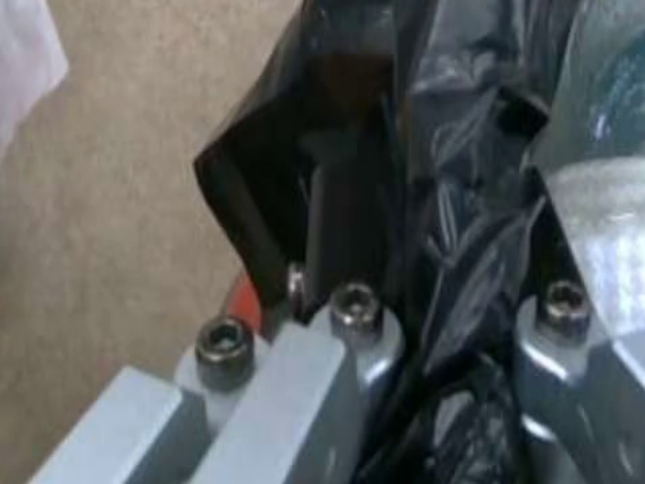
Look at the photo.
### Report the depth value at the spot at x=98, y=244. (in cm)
53.1

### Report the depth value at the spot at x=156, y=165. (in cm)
57.3

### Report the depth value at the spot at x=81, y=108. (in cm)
56.4

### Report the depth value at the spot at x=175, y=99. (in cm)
60.4

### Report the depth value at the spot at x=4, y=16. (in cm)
22.4

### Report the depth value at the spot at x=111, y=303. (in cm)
52.0

